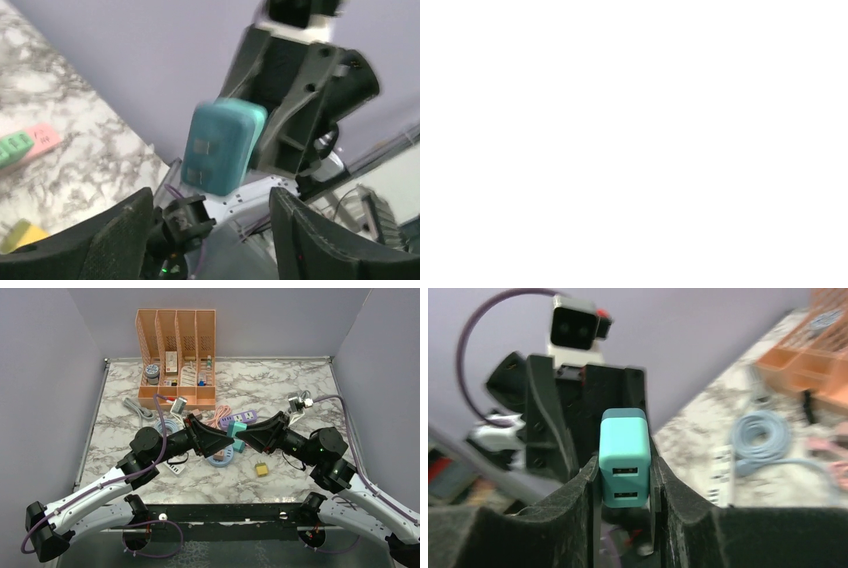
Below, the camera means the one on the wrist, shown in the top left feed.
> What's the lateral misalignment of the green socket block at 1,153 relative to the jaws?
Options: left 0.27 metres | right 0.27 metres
left 0.27 metres
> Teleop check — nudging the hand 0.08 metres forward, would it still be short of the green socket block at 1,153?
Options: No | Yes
Yes
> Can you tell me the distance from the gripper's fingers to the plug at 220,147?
0.03 metres
